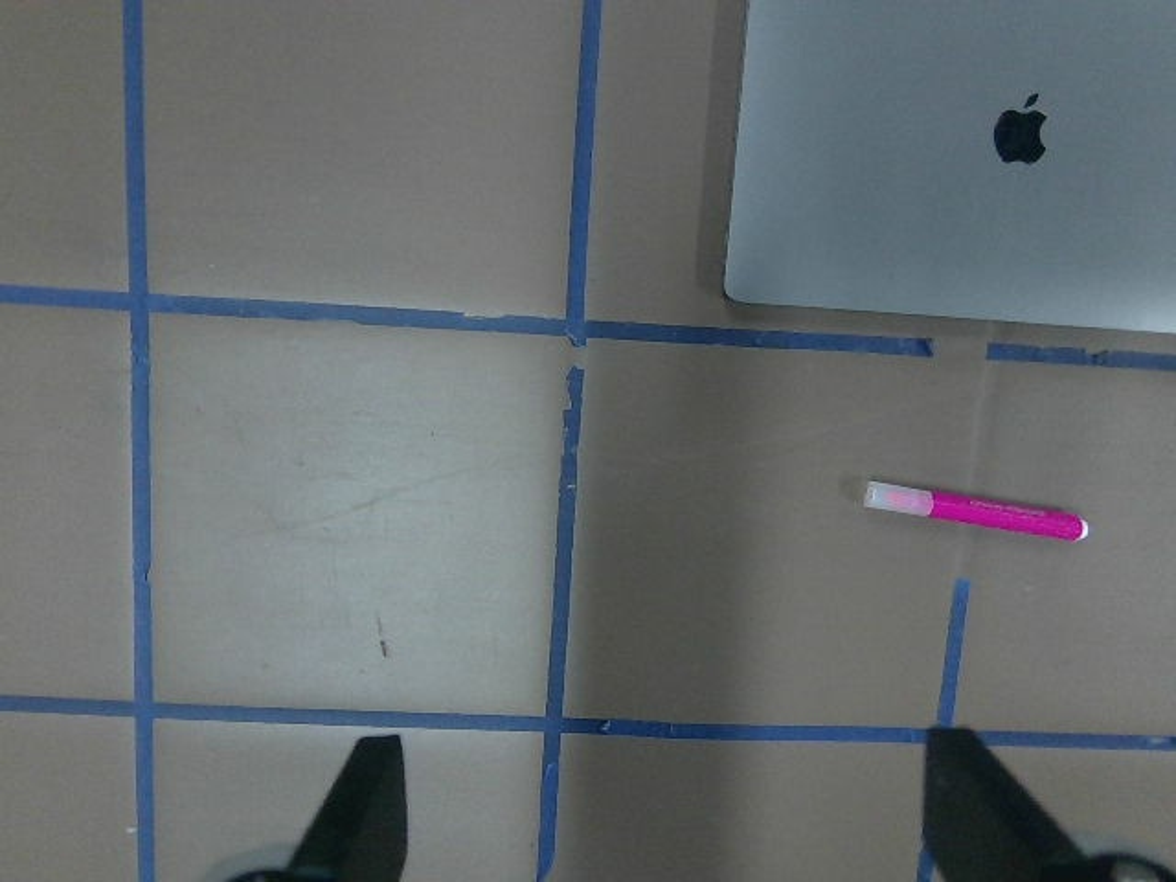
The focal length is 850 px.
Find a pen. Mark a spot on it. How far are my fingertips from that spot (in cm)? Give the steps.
Where the fingertips would meet: at (659, 750), depth ≈ 16.0 cm
Pen: at (976, 515), depth ≈ 49.4 cm
Ahead = object depth - fingertip depth = 49.4 - 16.0 = 33.4 cm
Right of the fingertips ≈ 21.0 cm
Down from the fingertips ≈ -1.6 cm
Total distance = √(ahead² + right² + down²) = √(33.4² + 21.0² + (-1.6)²) = 39.5 cm
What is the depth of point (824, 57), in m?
0.46
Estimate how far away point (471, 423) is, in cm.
48.6
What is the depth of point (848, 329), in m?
0.49
